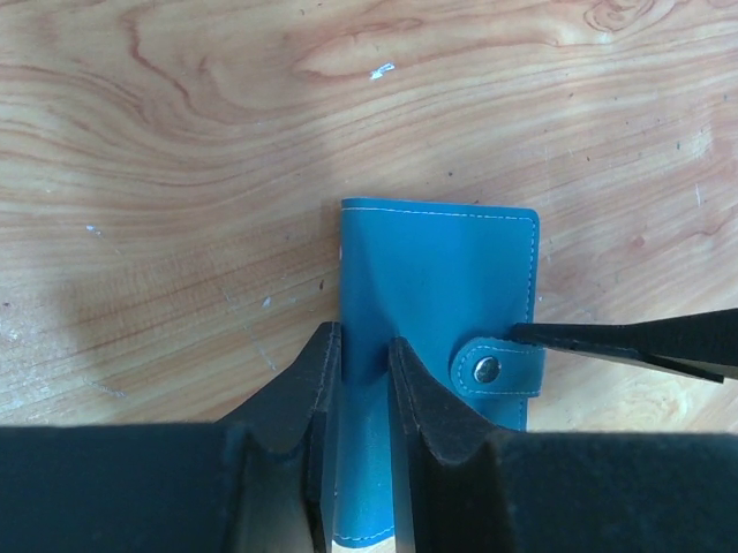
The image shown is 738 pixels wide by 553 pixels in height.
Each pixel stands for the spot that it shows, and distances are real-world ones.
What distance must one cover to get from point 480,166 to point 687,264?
0.453 ft

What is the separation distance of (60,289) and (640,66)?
23.5 cm

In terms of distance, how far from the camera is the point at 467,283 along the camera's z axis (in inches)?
6.26

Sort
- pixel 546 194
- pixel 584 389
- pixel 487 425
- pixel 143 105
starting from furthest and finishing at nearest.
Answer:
pixel 584 389 > pixel 546 194 > pixel 143 105 > pixel 487 425

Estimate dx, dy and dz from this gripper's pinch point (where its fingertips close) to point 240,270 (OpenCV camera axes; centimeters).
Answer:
(-3.7, -2.2, -0.8)

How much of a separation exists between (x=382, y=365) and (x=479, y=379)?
3.6cm

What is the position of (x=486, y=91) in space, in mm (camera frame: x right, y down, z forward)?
(42, -66, 176)

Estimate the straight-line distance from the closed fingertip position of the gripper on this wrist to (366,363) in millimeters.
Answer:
7

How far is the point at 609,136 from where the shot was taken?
20.8cm

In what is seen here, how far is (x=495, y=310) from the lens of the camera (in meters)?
0.164

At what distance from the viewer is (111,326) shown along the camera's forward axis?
0.417 ft

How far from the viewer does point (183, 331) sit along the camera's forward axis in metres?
0.135

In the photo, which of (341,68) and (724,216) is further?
(724,216)

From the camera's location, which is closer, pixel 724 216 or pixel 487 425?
pixel 487 425

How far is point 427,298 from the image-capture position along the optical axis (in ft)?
0.500

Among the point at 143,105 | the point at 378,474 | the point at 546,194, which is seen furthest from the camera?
the point at 546,194

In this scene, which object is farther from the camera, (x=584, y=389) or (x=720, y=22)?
(x=720, y=22)

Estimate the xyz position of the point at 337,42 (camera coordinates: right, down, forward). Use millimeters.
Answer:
(-9, -70, 149)

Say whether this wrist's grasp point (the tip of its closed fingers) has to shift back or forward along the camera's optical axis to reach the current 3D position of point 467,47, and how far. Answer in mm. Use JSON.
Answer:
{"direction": "forward", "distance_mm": 22}

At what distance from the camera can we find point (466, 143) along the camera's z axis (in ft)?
0.571

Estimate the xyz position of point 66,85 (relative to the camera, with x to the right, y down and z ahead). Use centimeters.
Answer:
(-7.2, -4.6, 11.8)

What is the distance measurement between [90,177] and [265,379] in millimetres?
71

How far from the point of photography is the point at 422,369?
112mm

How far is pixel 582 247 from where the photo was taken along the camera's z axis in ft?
0.675

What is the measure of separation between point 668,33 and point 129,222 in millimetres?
237

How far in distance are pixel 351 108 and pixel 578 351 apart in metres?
0.100

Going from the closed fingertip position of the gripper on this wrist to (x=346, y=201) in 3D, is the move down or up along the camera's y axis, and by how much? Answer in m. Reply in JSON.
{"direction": "up", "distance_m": 0.042}
